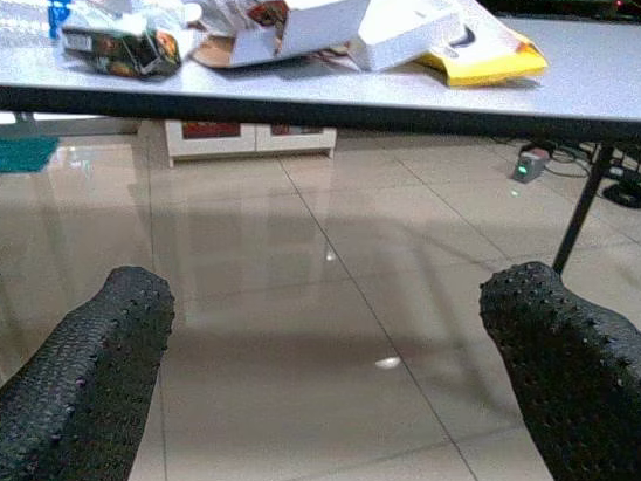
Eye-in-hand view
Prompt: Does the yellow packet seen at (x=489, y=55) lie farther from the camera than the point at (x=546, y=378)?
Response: yes

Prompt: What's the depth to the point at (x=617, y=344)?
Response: 7.0 cm

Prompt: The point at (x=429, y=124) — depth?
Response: 43.2 cm

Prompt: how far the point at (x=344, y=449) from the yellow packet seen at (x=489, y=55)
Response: 67.7 cm

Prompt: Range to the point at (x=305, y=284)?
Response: 121.8 cm

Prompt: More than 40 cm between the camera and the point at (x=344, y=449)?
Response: yes

